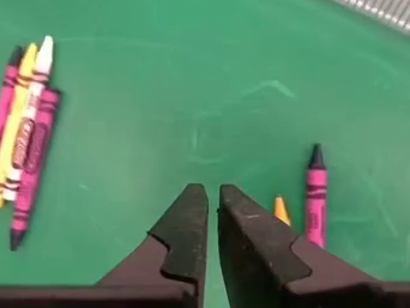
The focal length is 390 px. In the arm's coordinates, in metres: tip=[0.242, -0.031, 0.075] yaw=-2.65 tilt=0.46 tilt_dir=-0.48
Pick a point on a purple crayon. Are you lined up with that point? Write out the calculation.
Purple crayon: at (316, 193)
Where the gripper would land: (247, 181)
Gap right in the picture ≈ 0.032 m
Gap up in the picture ≈ -0.004 m
Picture right, in the arm's axes = (cos(yaw), sin(yaw)) = (cos(-2.65), sin(-2.65)) = (-0.882, -0.472)
Picture up, in the arm's axes = (-sin(yaw), cos(yaw)) = (0.472, -0.882)
Move = gap right × picture right + gap up × picture up = 0.032 × (-0.882, -0.472) + (-0.004) × (0.472, -0.882) = (-0.030, -0.012) m
New position = tip + move = (0.242, -0.031) + (-0.030, -0.012) = (0.212, -0.043) m
Length of the move = √((-0.030)² + (-0.012)²) = 0.032 m
Lined up (within 0.02 m)? 0.032 ≥ 0.02, so no
